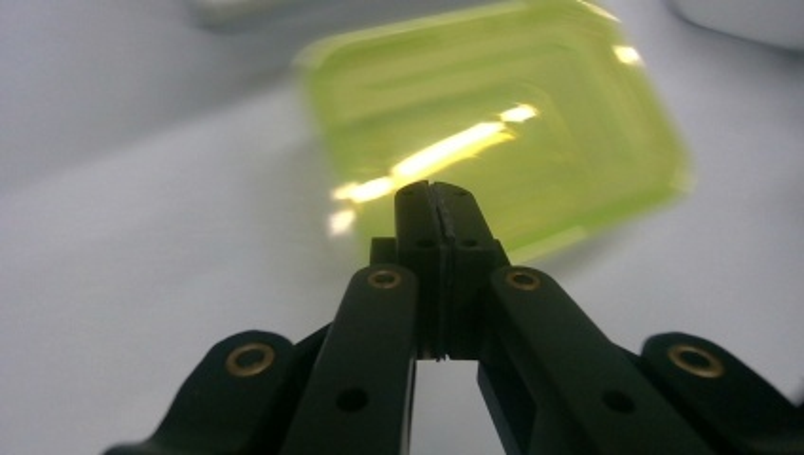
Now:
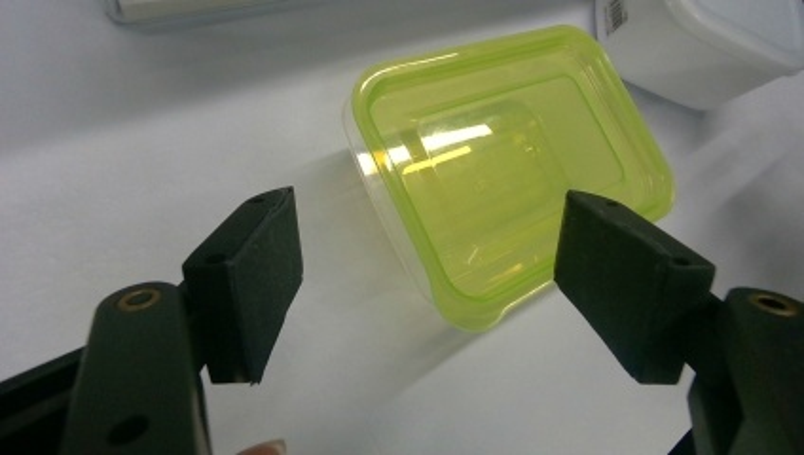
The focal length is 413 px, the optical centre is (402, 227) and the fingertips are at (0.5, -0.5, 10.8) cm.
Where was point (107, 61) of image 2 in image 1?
[198, 60]
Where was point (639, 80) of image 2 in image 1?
[717, 22]
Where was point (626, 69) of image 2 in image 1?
[700, 13]
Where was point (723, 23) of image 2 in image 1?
out of view
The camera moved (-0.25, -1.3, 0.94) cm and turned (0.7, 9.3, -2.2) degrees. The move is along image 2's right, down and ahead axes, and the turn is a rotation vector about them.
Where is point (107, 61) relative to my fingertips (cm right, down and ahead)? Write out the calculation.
Same point in image 1: (198, 60)
Lens distortion: small
Corrected for the turn = (198, 60) rotated by (-0.7, -9.3, 2.2) degrees = (115, 40)
Disparity in y = 40 - 61 = -21 px
Pixels from centre = 40 - 227 = -187 px
Depth = (focal length * move down - pixels from centre * move ahead) / disparity = (413 * (-1.3) - (-187) * 0.94) / (-21) = (-536.9 - (-175.78)) / (-21) = -361.12 / (-21) = 17.2 cm
Right of the camera = (x - centre x) * depth / focal length = (107 - 402) * 17.2 / 413 = -12.3 cm
Down from the camera = (y - centre y) * depth / focal length = (61 - 227) * 17.2 / 413 = -6.9 cm
Offset = (right, down, depth) - fingertips = (-12.3, -6.9, 17.2) - (0.5, -0.5, 10.8) = (-12.8, -6.4, 6.4) cm
Between the fingers? no
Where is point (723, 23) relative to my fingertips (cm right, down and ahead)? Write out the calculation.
Same point in image 1: out of view, so can't triangulate
Estimated depth ~ 23.7 cm
Right of the camera ~ 18.6 cm
Down from the camera ~ -11.9 cm
Offset = (right, down, depth) - fingertips = (18.6, -11.9, 23.7) - (0.5, -0.5, 10.8) = (18.1, -11.4, 12.9) cm
Between the fingers? no
